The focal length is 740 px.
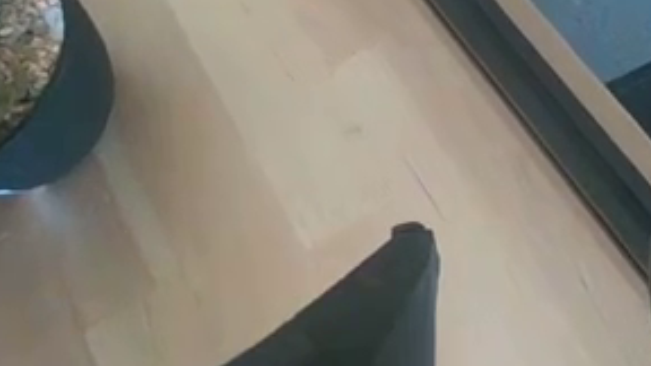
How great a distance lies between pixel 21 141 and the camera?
30.1cm

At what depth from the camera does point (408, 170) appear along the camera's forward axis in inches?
11.91

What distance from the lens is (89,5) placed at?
39.2cm

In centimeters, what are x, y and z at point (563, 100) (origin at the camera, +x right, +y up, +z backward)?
(9.4, 3.3, -27.9)

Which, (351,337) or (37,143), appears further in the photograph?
(37,143)

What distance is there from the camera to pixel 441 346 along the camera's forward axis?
0.272 metres

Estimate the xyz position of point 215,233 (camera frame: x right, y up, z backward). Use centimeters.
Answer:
(-4.4, -2.1, -32.1)

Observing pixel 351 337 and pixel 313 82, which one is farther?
pixel 313 82

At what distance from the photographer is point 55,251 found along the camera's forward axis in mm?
343

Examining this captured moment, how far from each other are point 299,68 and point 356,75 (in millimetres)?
27

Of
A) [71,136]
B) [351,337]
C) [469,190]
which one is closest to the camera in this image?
[351,337]

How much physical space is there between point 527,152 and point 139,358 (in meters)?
0.175

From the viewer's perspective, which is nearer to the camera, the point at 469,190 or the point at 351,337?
the point at 351,337

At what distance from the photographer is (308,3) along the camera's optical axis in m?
0.350

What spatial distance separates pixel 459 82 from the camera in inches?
12.15

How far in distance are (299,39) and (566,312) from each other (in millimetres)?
173

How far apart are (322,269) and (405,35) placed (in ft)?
0.362

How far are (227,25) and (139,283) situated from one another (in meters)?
0.125

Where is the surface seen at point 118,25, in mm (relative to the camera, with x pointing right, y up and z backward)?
(-99, 77, -381)

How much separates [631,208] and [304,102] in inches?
5.84

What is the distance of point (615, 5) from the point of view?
1.234 metres

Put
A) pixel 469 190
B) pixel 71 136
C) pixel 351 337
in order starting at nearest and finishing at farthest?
pixel 351 337 < pixel 469 190 < pixel 71 136

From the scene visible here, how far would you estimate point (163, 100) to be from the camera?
35.5 centimetres
